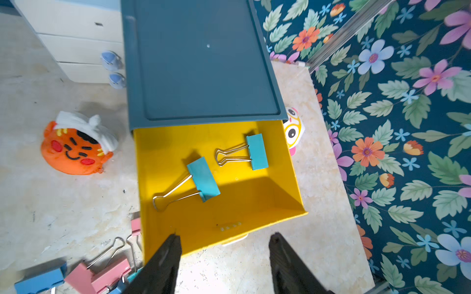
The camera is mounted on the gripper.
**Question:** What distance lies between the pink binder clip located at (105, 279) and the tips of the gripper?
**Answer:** Around 0.304 meters to the pink binder clip located at (105, 279).

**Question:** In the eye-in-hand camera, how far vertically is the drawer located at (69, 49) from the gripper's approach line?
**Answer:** Move 0.102 meters up.

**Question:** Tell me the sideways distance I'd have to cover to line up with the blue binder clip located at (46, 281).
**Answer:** Roughly 0.270 meters to the left.

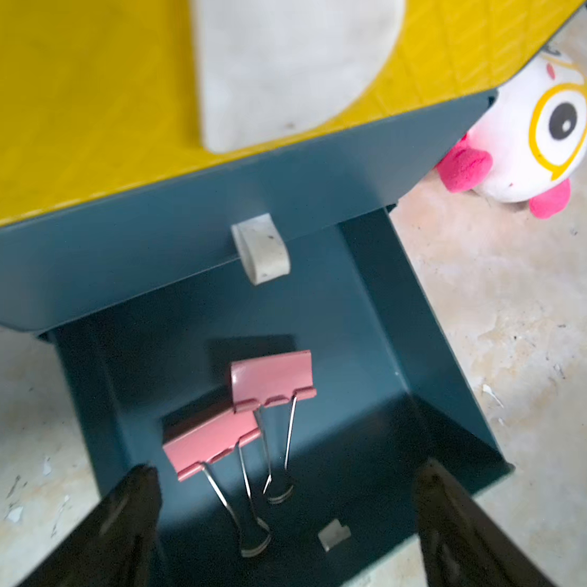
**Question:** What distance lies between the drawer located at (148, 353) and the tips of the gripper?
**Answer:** Around 0.153 meters to the drawer located at (148, 353).

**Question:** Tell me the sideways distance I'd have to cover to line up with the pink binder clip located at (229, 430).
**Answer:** Roughly 0.036 meters to the left.

